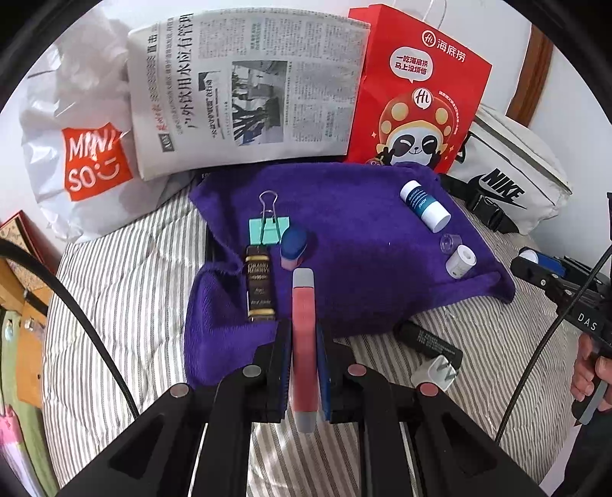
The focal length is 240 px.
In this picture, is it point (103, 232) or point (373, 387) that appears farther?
point (103, 232)

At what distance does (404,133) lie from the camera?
0.283 metres

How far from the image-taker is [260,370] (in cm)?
7.7

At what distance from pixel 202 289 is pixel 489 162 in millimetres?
492

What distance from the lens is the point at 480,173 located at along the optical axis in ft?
1.066

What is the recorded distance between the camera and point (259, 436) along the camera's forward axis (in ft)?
0.468

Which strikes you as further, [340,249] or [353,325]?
[340,249]

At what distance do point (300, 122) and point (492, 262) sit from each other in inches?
11.70

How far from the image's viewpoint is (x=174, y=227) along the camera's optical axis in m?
0.254

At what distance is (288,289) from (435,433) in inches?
7.05

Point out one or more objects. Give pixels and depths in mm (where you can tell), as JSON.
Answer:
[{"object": "striped bedding", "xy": [126, 290], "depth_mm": 198}, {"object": "black tube", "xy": [428, 341], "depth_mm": 189}, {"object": "small white roll", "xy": [459, 261], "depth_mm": 228}, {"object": "white Miniso plastic bag", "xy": [84, 153]}, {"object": "red paper bag", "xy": [417, 99], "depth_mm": 241}, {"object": "purple towel", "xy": [363, 236], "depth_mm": 265}]

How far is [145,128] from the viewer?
5.47 inches

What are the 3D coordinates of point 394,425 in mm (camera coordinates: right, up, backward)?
(26, -44, -50)

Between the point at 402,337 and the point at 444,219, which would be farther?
the point at 444,219

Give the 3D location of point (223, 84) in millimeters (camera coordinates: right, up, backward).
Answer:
(-83, 193, -186)

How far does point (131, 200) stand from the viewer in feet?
0.707

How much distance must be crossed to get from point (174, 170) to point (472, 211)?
0.461 metres

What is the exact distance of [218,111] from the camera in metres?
0.201
